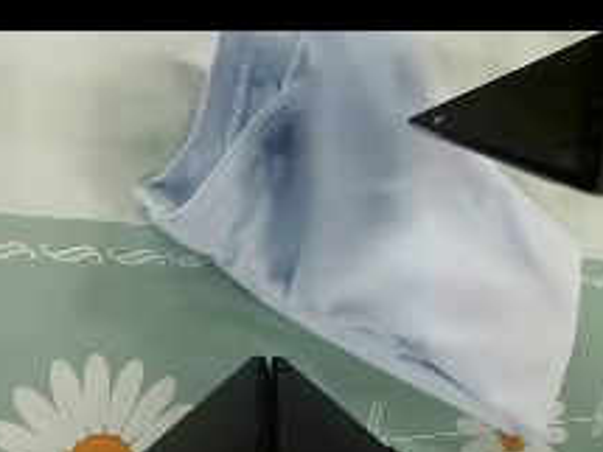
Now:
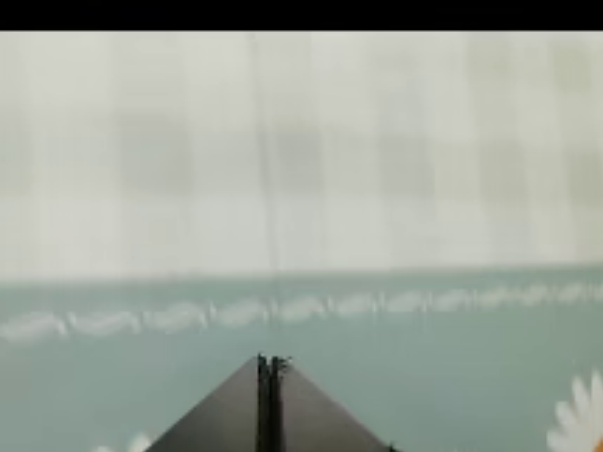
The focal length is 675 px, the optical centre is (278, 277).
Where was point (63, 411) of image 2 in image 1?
[28, 330]
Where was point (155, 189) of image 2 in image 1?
[127, 140]
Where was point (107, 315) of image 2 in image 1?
[75, 249]
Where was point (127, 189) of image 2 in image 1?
[101, 137]
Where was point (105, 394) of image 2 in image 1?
[67, 319]
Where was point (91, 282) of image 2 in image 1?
[62, 217]
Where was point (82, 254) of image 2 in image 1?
[56, 191]
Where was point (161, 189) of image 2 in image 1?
[132, 141]
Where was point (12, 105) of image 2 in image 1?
[2, 49]
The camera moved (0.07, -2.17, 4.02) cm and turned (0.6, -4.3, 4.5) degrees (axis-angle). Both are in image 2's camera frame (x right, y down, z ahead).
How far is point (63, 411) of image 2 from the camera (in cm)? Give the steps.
In image 1: (28, 330)
Lens distortion: small
Corrected for the turn = (28, 330) rotated by (-0.6, 4.3, -4.5) degrees = (89, 353)
Shift in y = 353 - 411 = -58 px
Pixels from centre = 353 - 277 = 76 px
Depth = (focal length × move down - pixels from centre × move ahead) / shift = (675 × (-2.17) - 76 × 4.02) / (-58) = (-1464.75 - 305.52) / (-58) = -1770.27 / (-58) = 30.5 cm
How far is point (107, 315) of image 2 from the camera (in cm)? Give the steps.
In image 1: (75, 249)
Lens distortion: small
Corrected for the turn = (75, 249) rotated by (-0.6, 4.3, -4.5) degrees = (128, 270)
Shift in y = 270 - 315 = -45 px
Pixels from centre = 270 - 277 = -7 px
Depth = (focal length × move down - pixels from centre × move ahead) / shift = (675 × (-2.17) - (-7) × 4.02) / (-45) = (-1464.75 - (-28.14)) / (-45) = -1436.61 / (-45) = 31.9 cm
